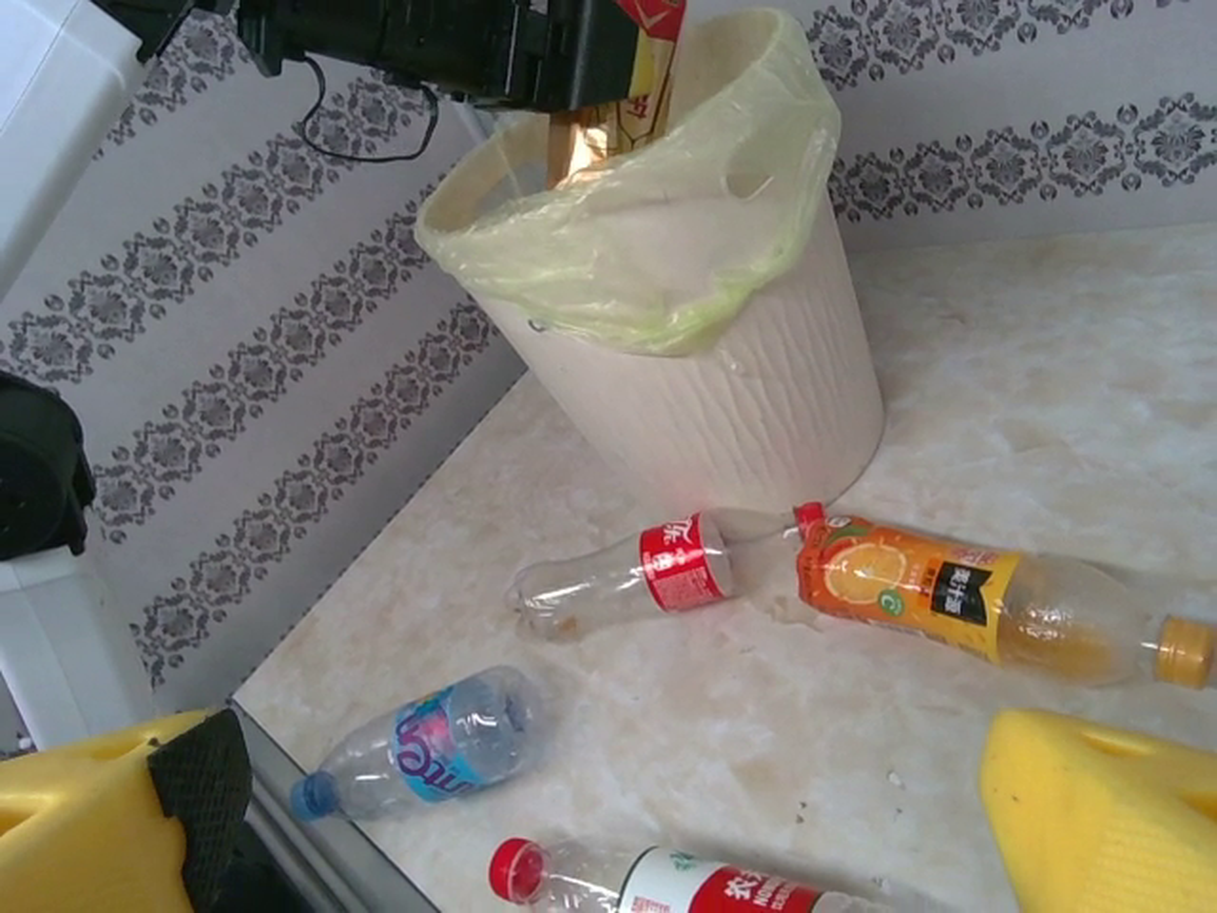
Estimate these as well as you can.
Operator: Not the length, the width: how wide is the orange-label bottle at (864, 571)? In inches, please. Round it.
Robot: 2in wide.
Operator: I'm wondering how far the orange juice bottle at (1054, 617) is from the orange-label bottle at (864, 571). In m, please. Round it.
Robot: Around 0.10m, point to point.
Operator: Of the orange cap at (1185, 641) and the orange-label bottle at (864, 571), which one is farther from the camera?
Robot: Looks like the orange-label bottle.
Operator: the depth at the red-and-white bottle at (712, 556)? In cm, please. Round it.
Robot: The camera is 50cm from the red-and-white bottle at (712, 556).
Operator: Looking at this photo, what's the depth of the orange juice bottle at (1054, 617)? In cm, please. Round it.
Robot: The orange juice bottle at (1054, 617) sits about 37cm away.
